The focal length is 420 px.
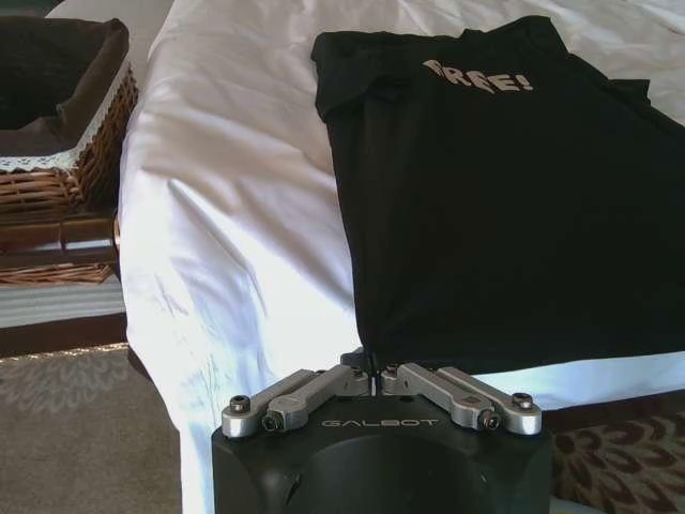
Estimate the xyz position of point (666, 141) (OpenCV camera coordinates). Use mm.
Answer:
(390, -146, 506)

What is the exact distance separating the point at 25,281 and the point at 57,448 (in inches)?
19.35

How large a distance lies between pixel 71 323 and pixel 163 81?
1.104ft

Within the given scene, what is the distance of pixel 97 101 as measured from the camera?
1.497 ft

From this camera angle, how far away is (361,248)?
1.137 feet

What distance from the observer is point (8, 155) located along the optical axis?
38.2cm

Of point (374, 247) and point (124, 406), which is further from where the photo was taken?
point (124, 406)

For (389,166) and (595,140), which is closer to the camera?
(389,166)

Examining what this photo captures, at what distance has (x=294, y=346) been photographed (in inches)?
13.29

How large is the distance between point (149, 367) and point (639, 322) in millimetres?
402

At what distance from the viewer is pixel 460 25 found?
0.819 meters

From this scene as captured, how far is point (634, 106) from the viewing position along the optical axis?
0.553m

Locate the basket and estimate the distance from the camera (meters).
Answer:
[65, 129], 0.390 meters

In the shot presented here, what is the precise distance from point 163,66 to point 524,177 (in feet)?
1.441

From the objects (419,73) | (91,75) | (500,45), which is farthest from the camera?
(500,45)

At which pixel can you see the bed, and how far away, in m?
[237, 267], 0.313 m

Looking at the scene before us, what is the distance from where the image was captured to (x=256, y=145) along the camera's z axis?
415 mm

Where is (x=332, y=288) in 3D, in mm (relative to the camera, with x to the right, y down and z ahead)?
(-10, 21, 336)

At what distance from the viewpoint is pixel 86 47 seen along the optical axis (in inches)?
22.61
